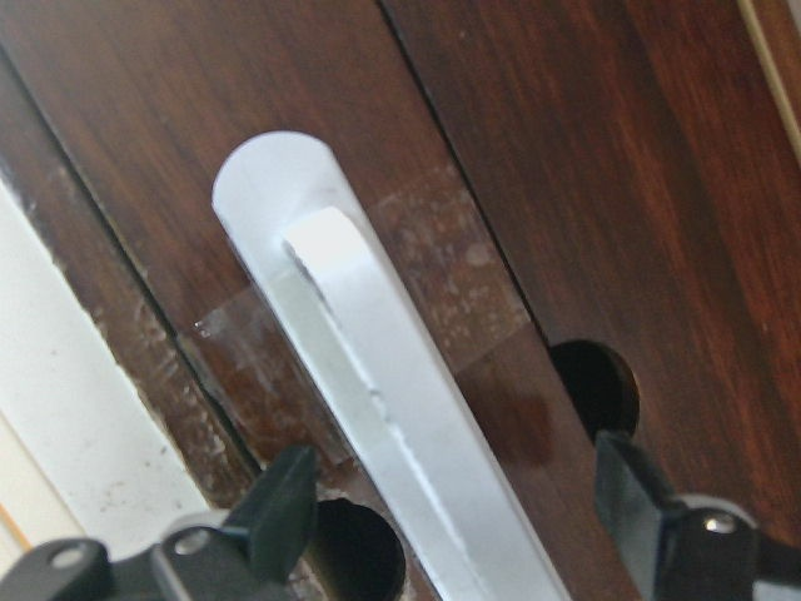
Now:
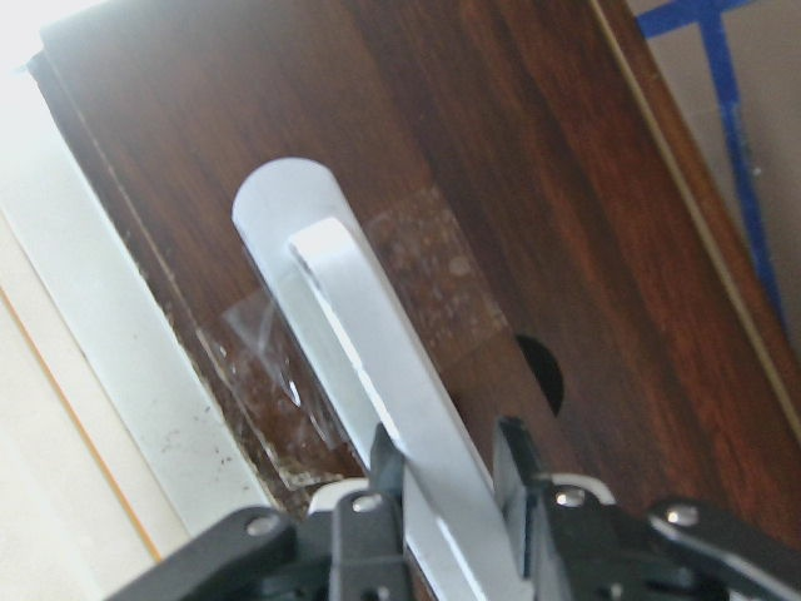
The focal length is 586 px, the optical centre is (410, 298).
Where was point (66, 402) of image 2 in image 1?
out of view
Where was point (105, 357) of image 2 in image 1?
[12, 383]
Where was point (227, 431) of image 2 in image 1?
[191, 480]
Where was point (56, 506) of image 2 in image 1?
out of view
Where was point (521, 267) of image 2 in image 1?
[590, 248]
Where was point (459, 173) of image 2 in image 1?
[512, 117]
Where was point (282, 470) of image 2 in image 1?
hidden
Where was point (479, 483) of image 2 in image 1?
moved
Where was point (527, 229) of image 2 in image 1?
[600, 197]
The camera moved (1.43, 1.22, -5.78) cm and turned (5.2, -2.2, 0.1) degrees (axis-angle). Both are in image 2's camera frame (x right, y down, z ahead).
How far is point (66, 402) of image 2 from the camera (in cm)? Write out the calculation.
Same point in image 1: out of view, so can't triangulate
Estimated depth ≈ 18.9 cm
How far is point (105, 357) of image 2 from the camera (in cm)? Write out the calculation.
Same point in image 1: (12, 383)
Lens distortion: small
Corrected for the turn = (12, 383) rotated by (-5.2, 2.2, -0.1) degrees = (38, 436)
Disparity in y = 436 − 357 = 79 px
Pixels from centre = 436 − 298 = 138 px
Depth = (focal length × move down − pixels from centre × move ahead) / disparity = (586 × 1.22 − 138 × (-5.78)) / 79 = (714.92 − (-797.64)) / 79 = 1512.56 / 79 = 19.1 cm
